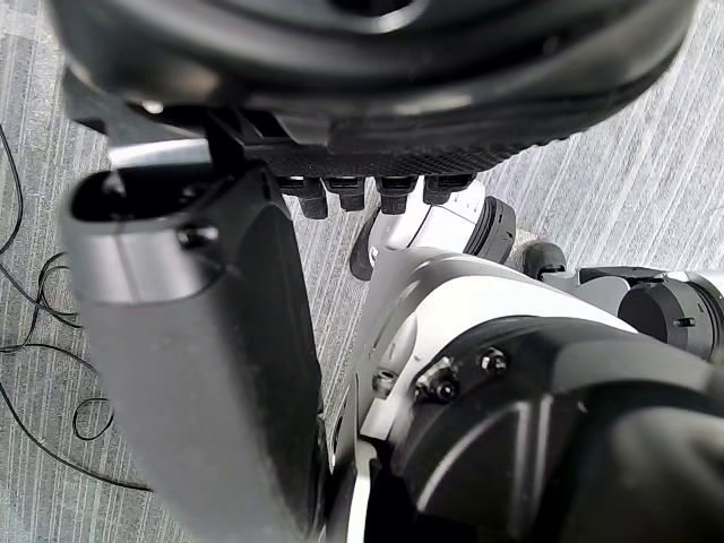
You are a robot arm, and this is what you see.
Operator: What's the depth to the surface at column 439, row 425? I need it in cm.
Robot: 7.0
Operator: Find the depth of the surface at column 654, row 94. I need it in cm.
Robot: 59.0
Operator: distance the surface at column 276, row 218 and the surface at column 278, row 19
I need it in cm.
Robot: 3.1
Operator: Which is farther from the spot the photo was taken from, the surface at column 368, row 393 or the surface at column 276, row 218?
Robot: surface at column 368, row 393
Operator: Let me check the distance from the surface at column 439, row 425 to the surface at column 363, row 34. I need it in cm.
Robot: 6.8
